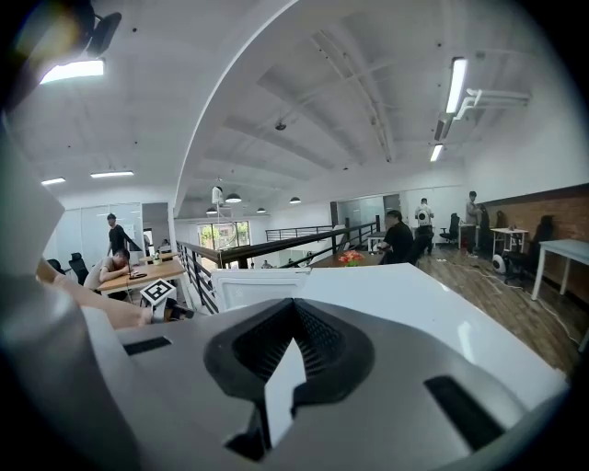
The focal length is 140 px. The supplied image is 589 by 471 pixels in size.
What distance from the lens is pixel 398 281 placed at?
238 mm

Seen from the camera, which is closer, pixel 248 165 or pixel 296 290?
pixel 296 290

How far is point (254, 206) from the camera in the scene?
6251 millimetres

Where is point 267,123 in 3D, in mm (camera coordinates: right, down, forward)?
(-699, -2769, 2932)

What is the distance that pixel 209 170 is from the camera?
4.469 meters

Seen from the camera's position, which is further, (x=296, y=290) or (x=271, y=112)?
(x=271, y=112)

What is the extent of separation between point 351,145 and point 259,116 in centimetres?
303.8

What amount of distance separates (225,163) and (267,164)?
152.5 centimetres

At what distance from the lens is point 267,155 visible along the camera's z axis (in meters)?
4.451

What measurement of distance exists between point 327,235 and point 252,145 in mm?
3731

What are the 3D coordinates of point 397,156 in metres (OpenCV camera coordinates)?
(3.946, -2.986, 4.279)

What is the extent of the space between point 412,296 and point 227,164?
18.172 ft

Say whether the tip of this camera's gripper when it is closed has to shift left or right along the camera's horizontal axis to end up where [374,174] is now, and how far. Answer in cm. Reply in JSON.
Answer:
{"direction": "right", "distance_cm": 337.6}

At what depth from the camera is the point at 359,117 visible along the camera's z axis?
8.562 feet

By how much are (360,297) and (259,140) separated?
14.774 feet

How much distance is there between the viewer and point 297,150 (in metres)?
4.255

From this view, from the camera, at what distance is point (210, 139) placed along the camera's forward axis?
3.925 feet

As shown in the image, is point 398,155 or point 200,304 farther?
point 398,155

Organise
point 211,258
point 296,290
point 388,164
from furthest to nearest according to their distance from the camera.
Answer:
point 388,164 → point 211,258 → point 296,290

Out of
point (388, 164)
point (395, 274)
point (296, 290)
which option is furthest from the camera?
point (388, 164)

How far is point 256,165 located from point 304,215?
286.0 centimetres

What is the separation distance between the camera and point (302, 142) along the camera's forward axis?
390.5 cm

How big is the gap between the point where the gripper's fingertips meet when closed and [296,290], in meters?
0.310

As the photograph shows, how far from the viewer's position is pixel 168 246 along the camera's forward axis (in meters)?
3.776

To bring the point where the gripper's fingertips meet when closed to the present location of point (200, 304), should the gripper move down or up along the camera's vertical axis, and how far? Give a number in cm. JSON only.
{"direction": "down", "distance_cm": 106.2}

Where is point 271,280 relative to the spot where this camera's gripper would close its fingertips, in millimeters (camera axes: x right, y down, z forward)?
(-66, 87, 297)

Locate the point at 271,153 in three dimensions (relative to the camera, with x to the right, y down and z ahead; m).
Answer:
(-0.817, -2.732, 4.295)
